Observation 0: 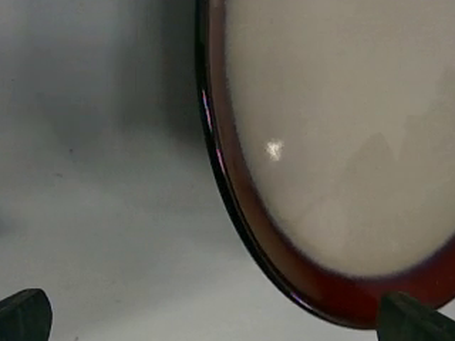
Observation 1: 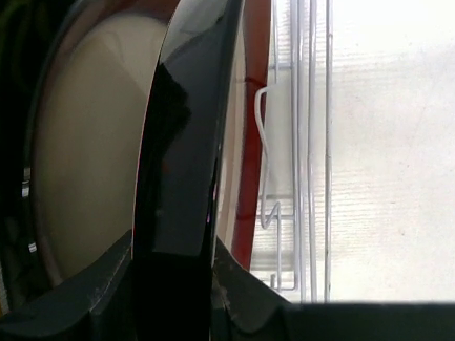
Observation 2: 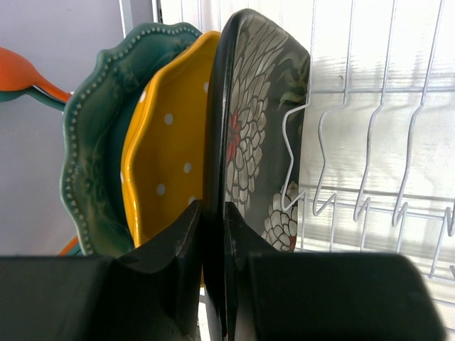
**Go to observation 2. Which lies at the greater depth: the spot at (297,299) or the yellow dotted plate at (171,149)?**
The yellow dotted plate at (171,149) is more distant.

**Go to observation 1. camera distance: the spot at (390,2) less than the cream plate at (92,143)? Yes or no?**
No.

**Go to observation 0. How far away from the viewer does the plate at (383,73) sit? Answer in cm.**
22.4 cm, roughly.

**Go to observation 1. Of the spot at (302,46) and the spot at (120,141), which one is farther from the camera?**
The spot at (302,46) is further.

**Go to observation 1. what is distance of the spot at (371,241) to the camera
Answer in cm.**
About 32.9 cm.

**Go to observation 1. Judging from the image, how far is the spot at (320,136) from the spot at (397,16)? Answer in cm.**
Just about 9.4 cm.

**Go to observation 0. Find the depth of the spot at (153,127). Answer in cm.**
Around 18.5 cm.

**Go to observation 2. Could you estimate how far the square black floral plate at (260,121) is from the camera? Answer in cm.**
Estimated at 18.6 cm.

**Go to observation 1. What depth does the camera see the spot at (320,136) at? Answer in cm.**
Its depth is about 31.8 cm.

